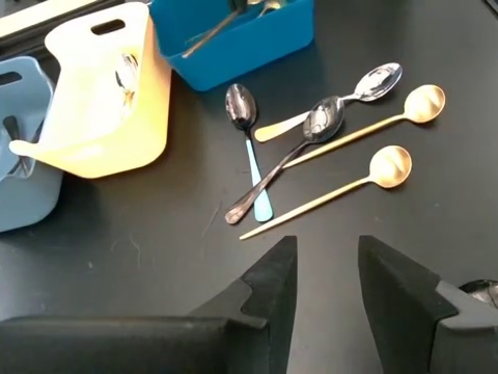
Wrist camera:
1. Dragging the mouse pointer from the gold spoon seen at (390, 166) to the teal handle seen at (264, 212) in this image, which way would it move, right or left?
left
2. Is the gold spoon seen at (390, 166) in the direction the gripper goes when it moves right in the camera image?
yes
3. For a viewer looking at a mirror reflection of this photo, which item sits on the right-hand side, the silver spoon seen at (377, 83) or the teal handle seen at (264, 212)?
the teal handle
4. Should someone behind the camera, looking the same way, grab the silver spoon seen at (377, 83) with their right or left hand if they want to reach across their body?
left
